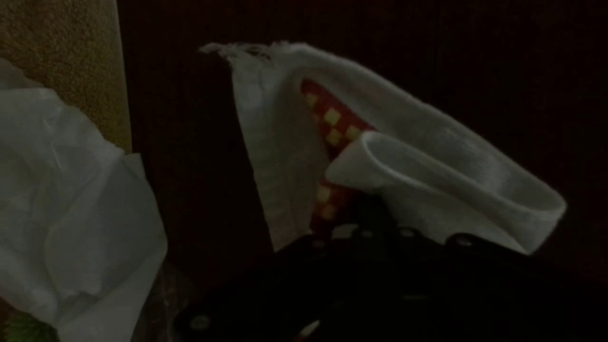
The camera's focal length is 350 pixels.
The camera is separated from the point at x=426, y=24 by 15.8 centimeters.
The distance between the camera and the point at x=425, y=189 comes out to 14.4 centimeters.
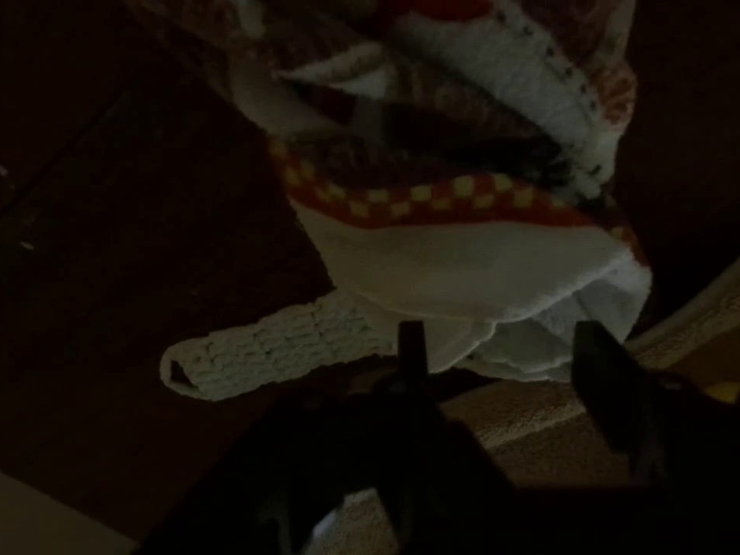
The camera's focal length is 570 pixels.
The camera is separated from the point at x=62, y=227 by 26.6 centimeters.
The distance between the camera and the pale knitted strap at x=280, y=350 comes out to 29.8 centimeters.
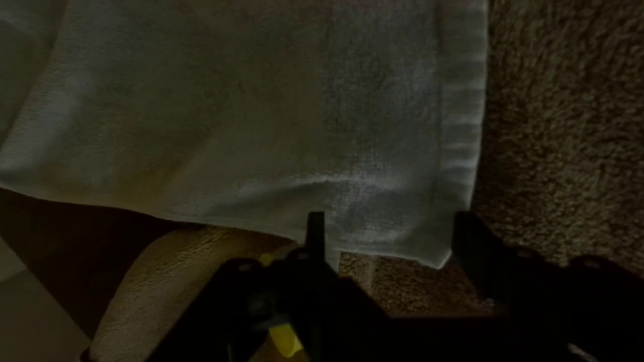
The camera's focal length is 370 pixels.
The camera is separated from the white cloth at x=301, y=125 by 18.1 centimeters.
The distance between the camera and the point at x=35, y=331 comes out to 139.8 centimeters.
